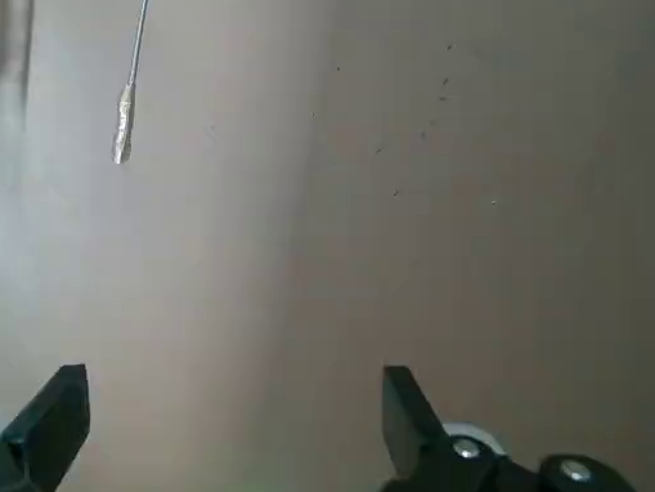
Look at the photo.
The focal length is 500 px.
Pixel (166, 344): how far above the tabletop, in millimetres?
Roughly 0 millimeters.

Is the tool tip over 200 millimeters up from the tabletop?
Yes.

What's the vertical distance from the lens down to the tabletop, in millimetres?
Roughly 574 millimeters.

